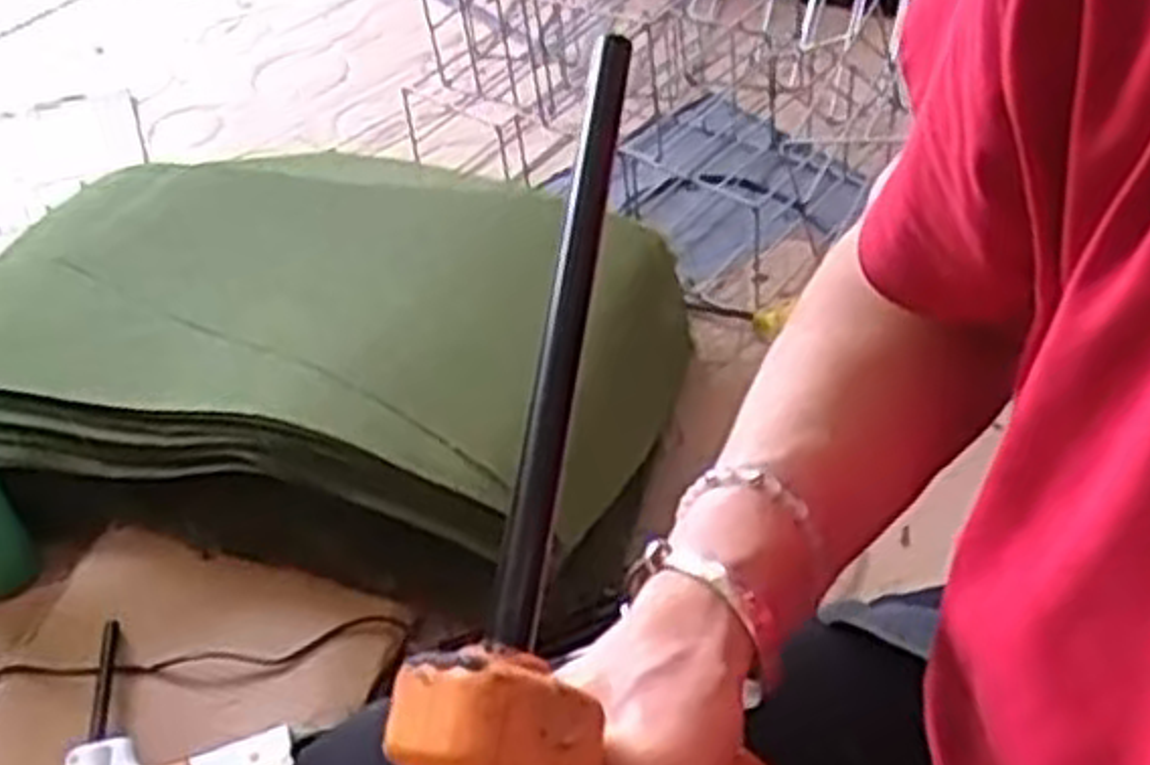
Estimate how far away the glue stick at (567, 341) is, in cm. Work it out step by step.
Edges: (609, 32), (509, 650)
Real span ≈ 16.3 cm
Span in the image = sqrt((609 - 509)^2 + (650 - 32)^2) = 626 px
Focal length ≈ 1290 px
Distance = focal length * real span / span in the image = 1290 * 16.3 / 626 = 33.6 cm
